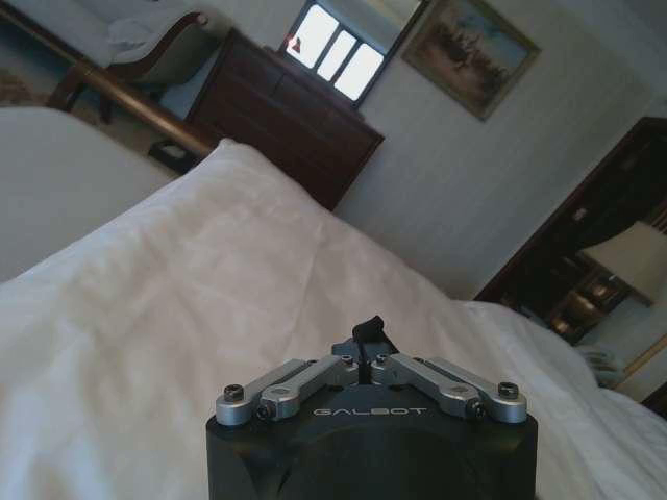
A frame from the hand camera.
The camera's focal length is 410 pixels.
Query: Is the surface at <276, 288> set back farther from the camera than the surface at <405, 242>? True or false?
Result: False
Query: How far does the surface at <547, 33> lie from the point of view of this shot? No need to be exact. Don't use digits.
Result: Two hundred eighty-eight centimetres
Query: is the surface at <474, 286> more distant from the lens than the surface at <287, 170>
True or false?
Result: True
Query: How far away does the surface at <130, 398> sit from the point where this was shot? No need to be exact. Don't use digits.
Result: Thirty-seven centimetres
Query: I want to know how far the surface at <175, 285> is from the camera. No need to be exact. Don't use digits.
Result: Fifty-six centimetres
